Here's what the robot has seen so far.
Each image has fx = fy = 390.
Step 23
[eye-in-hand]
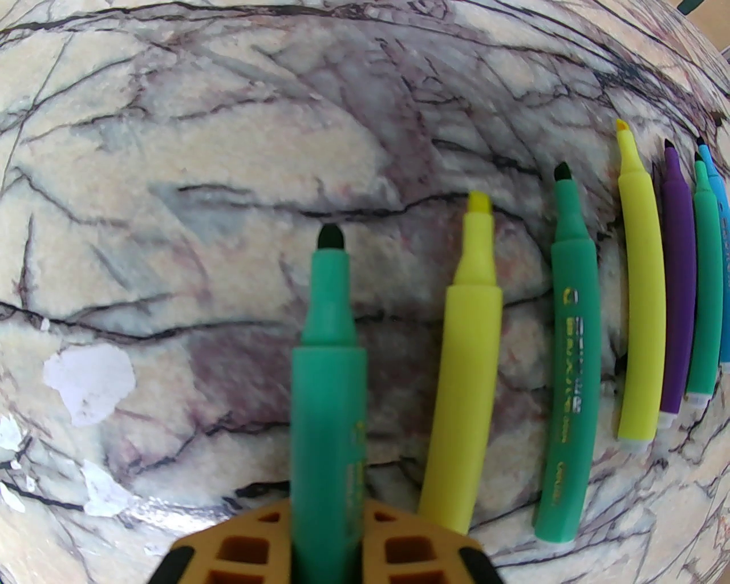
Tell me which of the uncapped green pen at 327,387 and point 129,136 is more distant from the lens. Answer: point 129,136
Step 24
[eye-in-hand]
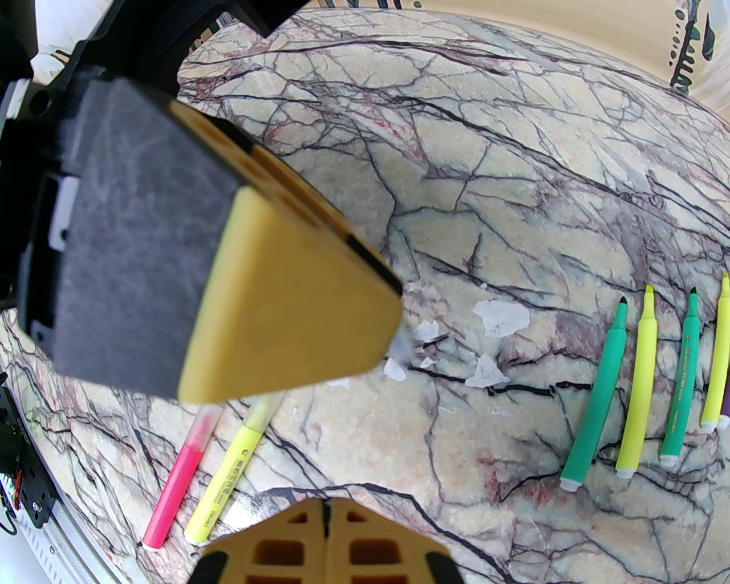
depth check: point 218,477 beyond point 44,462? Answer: nope
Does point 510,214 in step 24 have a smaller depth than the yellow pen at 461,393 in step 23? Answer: nope
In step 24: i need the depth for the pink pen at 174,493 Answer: about 8.8 in
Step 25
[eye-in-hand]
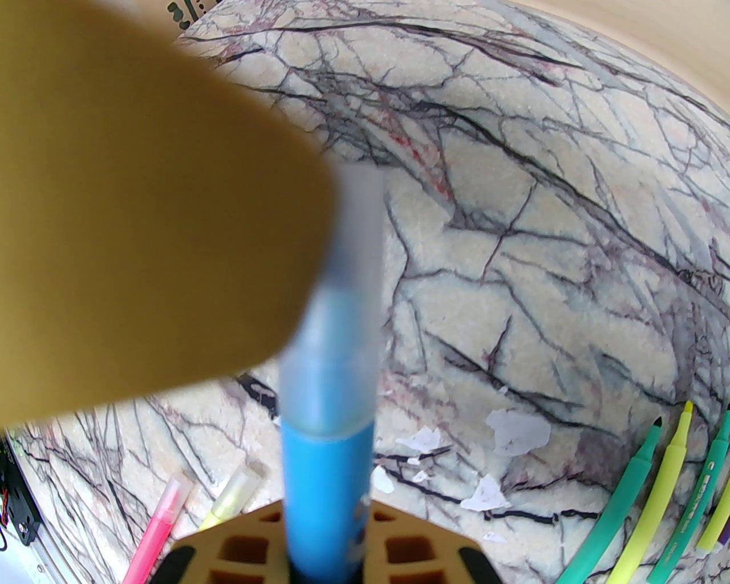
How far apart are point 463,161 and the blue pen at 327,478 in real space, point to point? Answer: about 8.9 in
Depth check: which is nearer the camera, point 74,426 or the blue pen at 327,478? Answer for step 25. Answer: the blue pen at 327,478
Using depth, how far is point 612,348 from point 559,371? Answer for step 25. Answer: about 1.4 in
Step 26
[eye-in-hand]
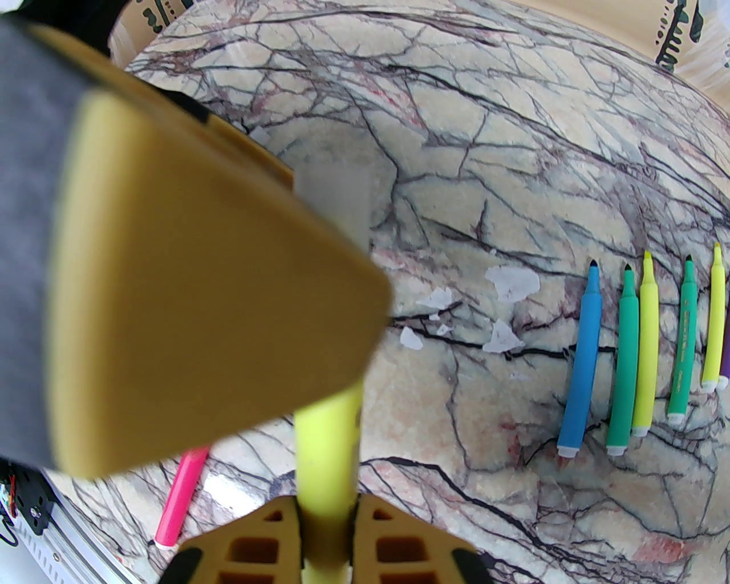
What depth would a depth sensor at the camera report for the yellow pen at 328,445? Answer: about 2.9 in
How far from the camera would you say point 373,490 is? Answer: about 7.9 in
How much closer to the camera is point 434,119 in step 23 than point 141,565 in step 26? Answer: 4.2 in
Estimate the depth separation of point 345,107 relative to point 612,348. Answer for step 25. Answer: about 4.4 in
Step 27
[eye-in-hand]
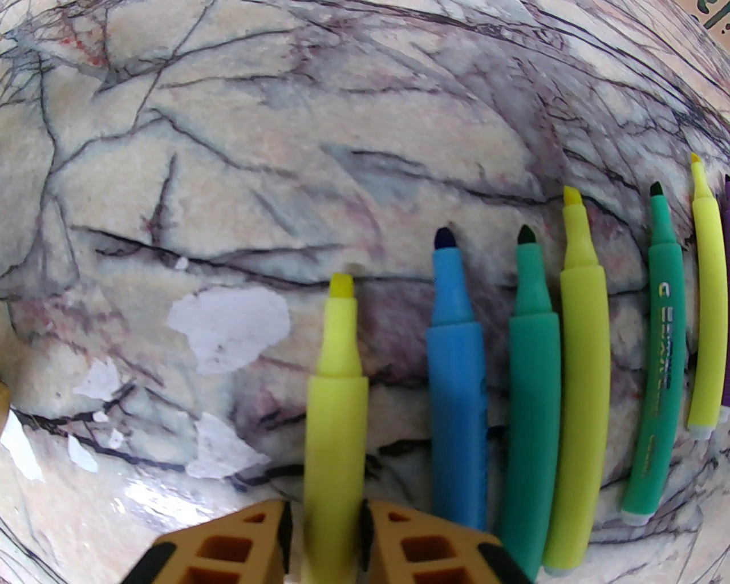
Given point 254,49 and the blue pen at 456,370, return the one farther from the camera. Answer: point 254,49
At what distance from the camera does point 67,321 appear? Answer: about 4.3 in
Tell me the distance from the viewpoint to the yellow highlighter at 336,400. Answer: about 3.4 in
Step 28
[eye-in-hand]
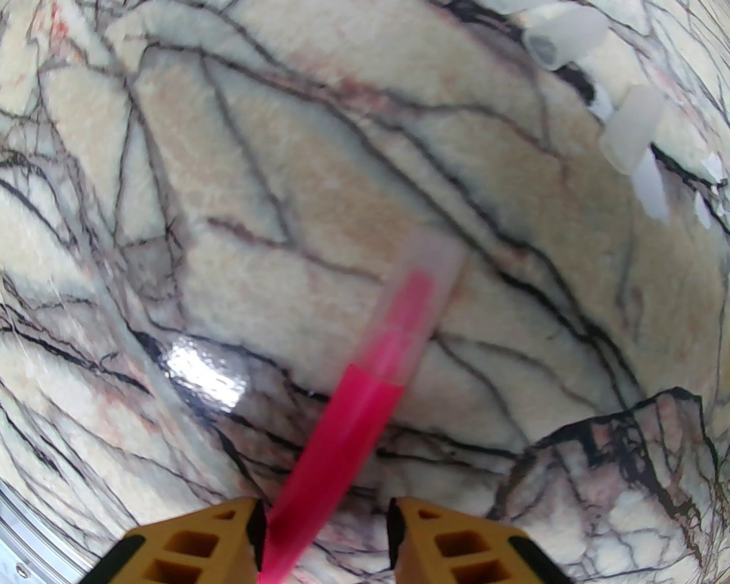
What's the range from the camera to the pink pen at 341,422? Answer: about 3.4 in
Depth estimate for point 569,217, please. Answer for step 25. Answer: about 7.5 in
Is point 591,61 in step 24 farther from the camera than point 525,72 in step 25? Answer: yep
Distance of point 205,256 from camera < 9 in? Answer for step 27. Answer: yep
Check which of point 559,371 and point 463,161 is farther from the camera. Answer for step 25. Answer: point 463,161
